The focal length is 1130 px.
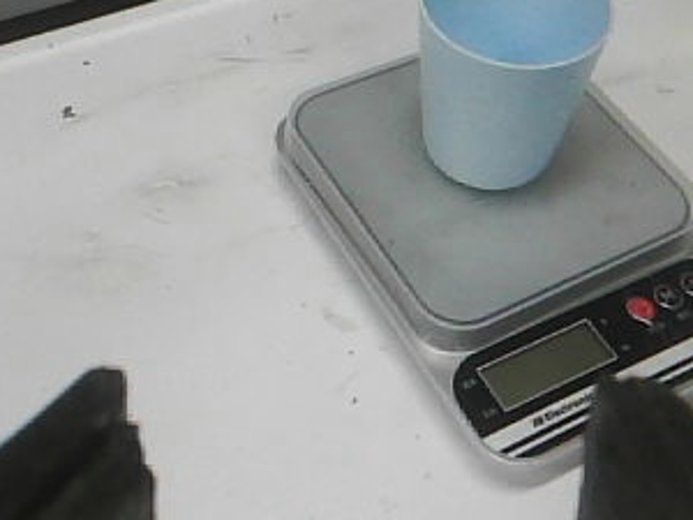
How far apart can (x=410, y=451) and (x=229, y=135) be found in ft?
0.614

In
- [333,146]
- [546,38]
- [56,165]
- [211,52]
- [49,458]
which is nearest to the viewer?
[49,458]

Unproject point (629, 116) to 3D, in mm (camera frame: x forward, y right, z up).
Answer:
(564, 143, 72)

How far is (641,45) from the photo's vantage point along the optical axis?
0.599 meters

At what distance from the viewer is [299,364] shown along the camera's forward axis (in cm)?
46.4

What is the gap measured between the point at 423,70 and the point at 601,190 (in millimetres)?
98

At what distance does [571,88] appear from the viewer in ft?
1.401

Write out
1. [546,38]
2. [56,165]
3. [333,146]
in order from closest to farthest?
1. [546,38]
2. [333,146]
3. [56,165]

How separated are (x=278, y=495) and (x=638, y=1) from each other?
35.6 centimetres

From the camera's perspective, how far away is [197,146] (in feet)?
1.763

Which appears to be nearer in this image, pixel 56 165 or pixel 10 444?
pixel 10 444

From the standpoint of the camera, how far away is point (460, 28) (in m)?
0.452

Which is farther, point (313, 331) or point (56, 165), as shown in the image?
point (56, 165)

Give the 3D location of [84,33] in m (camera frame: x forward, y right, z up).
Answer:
(0.583, -0.135, 0.117)

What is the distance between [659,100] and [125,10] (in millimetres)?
283

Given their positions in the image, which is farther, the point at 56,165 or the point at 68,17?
the point at 68,17

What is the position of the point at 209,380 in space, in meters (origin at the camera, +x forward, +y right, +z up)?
(0.458, -0.055, -0.048)

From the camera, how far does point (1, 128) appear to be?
1.768 feet

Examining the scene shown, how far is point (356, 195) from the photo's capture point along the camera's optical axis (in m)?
0.473

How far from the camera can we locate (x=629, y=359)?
445 millimetres

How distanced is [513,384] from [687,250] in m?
0.107

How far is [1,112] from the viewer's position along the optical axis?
21.52 inches

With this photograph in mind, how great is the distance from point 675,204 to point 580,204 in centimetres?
4.1
